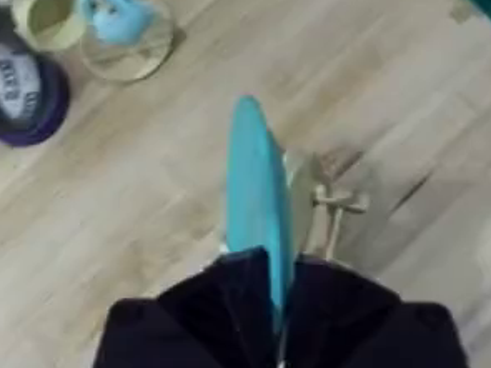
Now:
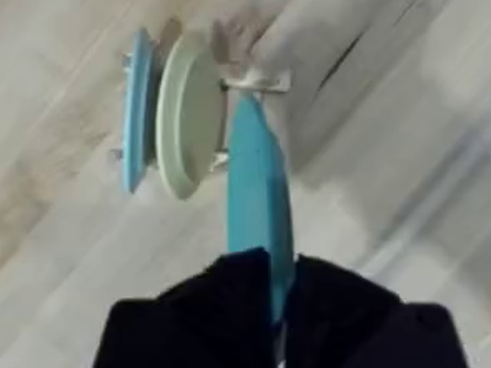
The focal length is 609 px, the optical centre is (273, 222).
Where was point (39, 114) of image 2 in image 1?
[161, 207]
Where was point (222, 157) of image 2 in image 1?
hidden
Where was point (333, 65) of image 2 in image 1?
[406, 195]
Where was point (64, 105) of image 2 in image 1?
[182, 203]
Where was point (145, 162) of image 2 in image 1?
hidden
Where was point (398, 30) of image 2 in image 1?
[461, 174]
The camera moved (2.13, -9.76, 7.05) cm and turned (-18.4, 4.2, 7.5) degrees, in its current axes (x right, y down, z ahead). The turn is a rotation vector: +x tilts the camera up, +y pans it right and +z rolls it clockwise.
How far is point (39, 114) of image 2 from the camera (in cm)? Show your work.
Match in image 1: (161, 207)
Lens distortion: small
Corrected for the turn = (161, 207) rotated by (18.4, -4.2, -7.5) degrees = (91, 21)
Shift in y = 21 - 114 = -93 px
Pixels from centre = 21 - 222 = -201 px
Depth = (focal length * move down - pixels from centre * move ahead) / shift = (609 * (-9.76) - (-201) * 7.05) / (-93) = (-5943.84 - (-1417.05)) / (-93) = -4526.79 / (-93) = 48.7 cm
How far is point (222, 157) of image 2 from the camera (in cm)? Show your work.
Match in image 1: hidden, so can't triangulate
Depth by eye ~ 47.0 cm
